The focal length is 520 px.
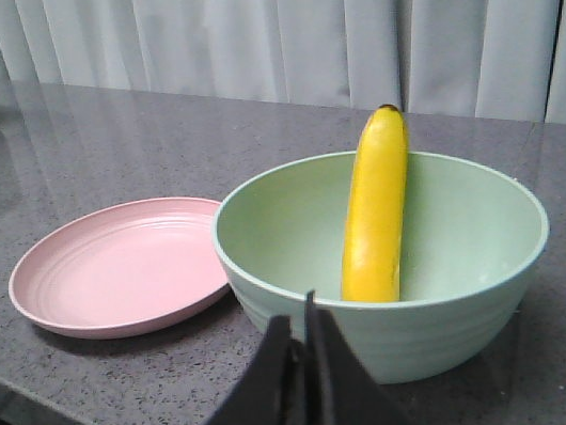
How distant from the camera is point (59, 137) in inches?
32.95

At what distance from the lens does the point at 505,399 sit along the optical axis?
1.010 feet

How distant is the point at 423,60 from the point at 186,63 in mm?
442

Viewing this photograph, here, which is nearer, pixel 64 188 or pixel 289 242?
pixel 289 242

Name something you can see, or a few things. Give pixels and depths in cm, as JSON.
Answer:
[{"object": "bowl", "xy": [457, 307], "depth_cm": 24.2}]

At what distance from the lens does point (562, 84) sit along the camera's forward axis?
0.684 m

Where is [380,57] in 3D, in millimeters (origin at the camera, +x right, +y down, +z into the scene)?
(146, -231, 782)

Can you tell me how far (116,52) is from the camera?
105.6cm

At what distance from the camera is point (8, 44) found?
122.1 cm

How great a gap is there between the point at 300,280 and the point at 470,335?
6.10 inches

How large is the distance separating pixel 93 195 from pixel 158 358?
1.035ft

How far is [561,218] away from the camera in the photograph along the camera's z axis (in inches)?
19.17

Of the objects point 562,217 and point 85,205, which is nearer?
point 562,217

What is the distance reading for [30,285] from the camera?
430 mm

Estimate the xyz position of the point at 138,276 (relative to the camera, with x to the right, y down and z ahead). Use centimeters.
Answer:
(-12.3, 5.4, 45.0)

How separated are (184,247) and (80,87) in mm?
810

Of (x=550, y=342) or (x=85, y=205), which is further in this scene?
(x=85, y=205)

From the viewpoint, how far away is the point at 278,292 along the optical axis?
25.5 centimetres
